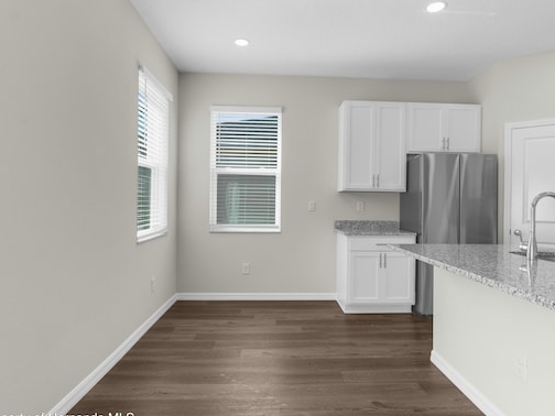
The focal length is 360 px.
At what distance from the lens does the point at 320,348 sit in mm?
2963

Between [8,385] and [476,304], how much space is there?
97.4 inches

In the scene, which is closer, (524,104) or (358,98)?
(524,104)

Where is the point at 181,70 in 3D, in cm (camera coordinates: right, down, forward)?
(-115, -164, 432)

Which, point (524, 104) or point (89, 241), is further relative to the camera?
point (524, 104)

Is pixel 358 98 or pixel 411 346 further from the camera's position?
pixel 358 98

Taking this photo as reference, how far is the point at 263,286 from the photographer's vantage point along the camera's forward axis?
442 centimetres

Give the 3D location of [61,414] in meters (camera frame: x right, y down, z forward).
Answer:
(-1.18, 1.13, 2.01)

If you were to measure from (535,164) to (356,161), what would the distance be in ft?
6.07

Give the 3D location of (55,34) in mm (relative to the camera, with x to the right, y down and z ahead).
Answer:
(-1152, -903, 1898)

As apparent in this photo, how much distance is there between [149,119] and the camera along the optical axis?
3423 mm

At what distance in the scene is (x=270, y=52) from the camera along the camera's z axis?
3.71 m

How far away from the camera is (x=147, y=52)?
10.7 ft

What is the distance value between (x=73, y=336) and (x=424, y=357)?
2471 mm

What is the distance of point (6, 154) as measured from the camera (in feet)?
5.11

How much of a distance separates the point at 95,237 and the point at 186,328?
1487mm

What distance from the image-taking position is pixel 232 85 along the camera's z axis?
437cm

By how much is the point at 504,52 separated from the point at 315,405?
3824 millimetres

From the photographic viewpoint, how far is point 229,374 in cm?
251

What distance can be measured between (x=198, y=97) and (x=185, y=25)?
1207mm

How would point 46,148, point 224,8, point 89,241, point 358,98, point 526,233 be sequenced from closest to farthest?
point 46,148, point 89,241, point 224,8, point 526,233, point 358,98

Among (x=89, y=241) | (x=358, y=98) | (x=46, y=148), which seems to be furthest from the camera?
(x=358, y=98)

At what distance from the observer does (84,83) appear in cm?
219
